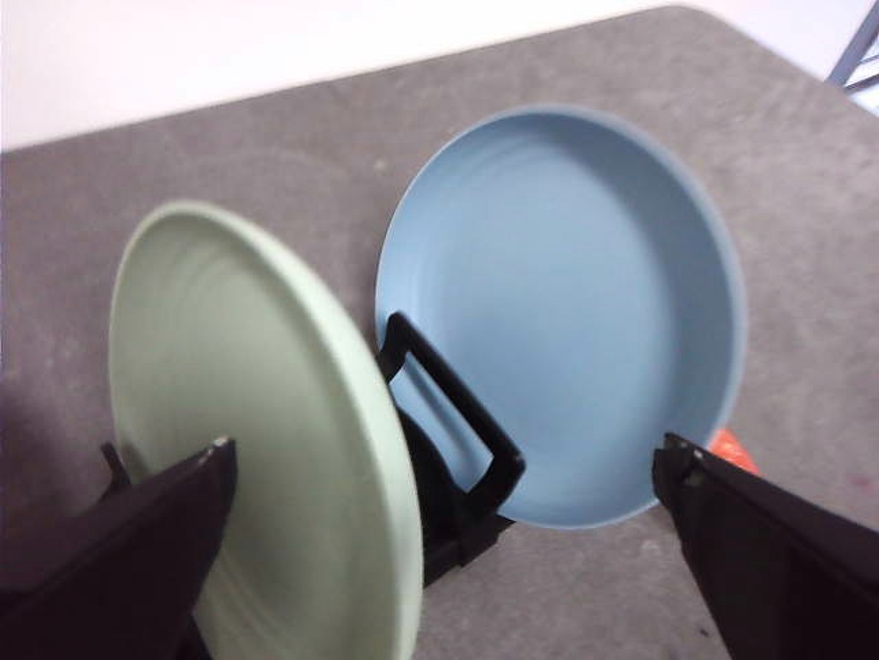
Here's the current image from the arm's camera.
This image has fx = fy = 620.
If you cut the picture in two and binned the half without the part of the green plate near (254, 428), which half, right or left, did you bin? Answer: Right
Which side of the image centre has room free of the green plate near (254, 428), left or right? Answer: Right
